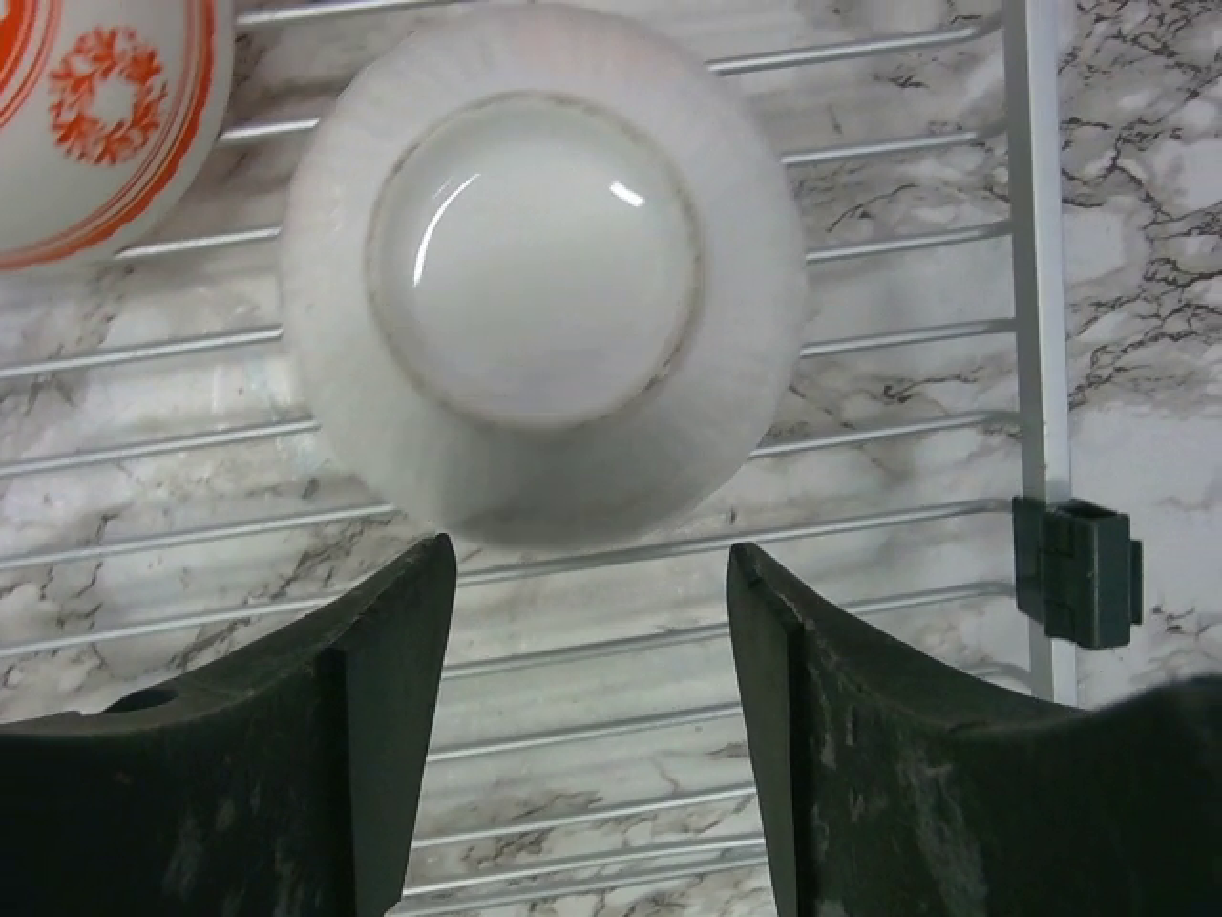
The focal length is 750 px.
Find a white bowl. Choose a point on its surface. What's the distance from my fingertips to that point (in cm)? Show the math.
Where the fingertips would meet: at (587, 562), depth ≈ 14.9 cm
White bowl: at (545, 276), depth ≈ 12.9 cm
Forward = object depth − fingertip depth = 12.9 − 14.9 = -2.0 cm
Right of the fingertips ≈ -0.7 cm
Down from the fingertips ≈ -5.2 cm
Total distance = √(forward² + right² + down²) = √((-2.0)² + (-0.7)² + (-5.2)²) = 5.6 cm
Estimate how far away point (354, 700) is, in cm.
9.4
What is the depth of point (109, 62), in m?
0.143
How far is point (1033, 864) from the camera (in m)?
0.044
